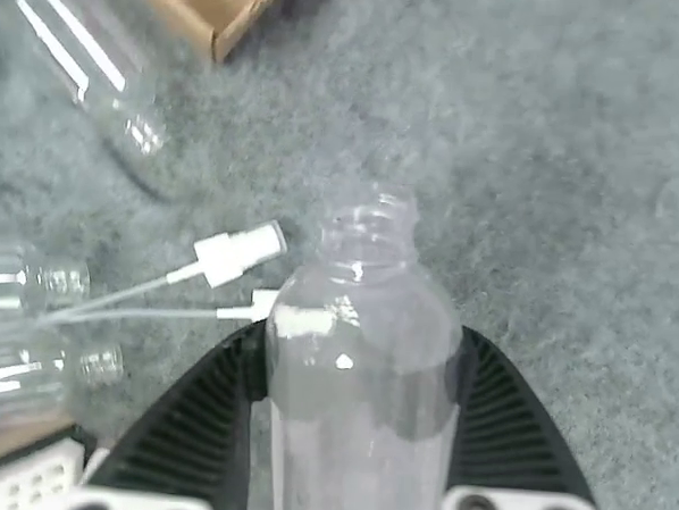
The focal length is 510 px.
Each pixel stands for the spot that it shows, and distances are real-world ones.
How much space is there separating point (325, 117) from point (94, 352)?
0.537ft

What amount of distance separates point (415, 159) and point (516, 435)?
7.90 inches

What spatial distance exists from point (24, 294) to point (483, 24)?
0.266 metres

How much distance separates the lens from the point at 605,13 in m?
0.282

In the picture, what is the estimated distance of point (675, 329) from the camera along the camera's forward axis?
32.1 centimetres

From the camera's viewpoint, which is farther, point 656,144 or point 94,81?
point 656,144

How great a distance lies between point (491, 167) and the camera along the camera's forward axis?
0.283m

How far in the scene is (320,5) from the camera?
0.254 m

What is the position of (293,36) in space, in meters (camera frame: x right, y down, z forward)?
(-0.023, -0.107, 0.254)

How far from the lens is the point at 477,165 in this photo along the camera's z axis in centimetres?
28.1

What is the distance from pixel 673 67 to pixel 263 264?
0.262 meters

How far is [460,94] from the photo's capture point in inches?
10.78

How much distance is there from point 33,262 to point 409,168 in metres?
0.190

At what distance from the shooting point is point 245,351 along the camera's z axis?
120 mm

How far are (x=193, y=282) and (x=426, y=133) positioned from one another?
0.144 metres

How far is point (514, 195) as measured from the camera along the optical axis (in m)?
0.288

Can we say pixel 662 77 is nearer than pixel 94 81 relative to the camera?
No

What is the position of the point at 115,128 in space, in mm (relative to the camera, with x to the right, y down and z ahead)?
(-105, -59, 245)

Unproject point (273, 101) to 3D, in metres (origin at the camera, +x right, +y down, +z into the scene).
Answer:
(-0.033, -0.076, 0.257)

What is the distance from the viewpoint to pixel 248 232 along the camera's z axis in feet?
0.852
